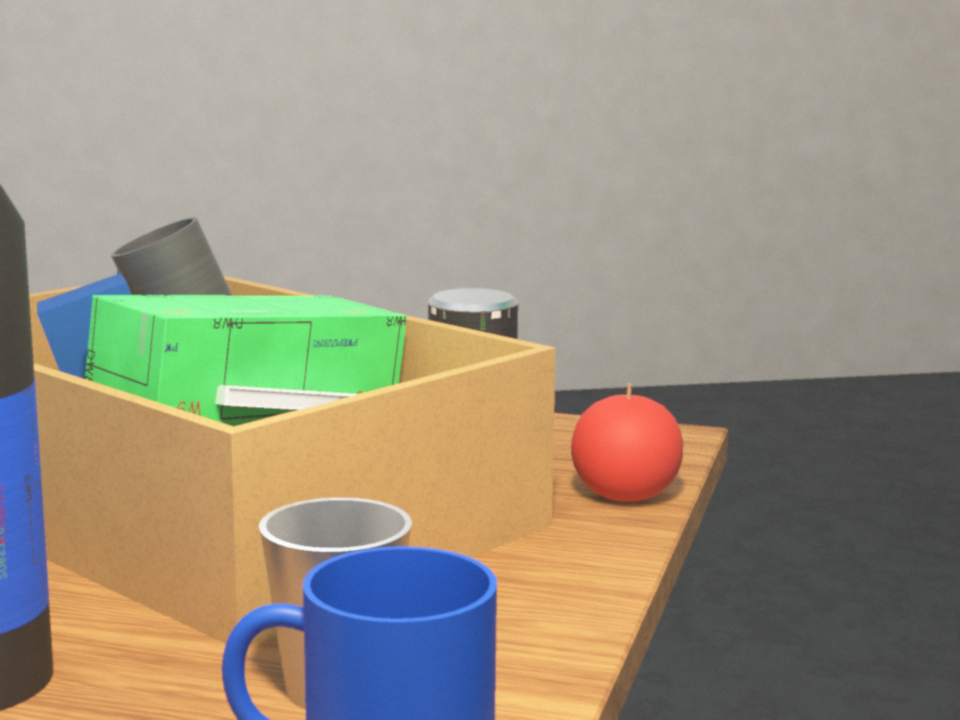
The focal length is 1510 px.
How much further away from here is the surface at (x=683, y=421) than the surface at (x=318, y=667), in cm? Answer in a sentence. Behind the surface at (x=318, y=667), at a greater camera distance, sits the surface at (x=683, y=421), by 282.2 cm.
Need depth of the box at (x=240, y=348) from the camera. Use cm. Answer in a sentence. Seen from the camera, the box at (x=240, y=348) lies at a depth of 91.8 cm.
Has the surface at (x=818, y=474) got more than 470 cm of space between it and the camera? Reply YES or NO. NO
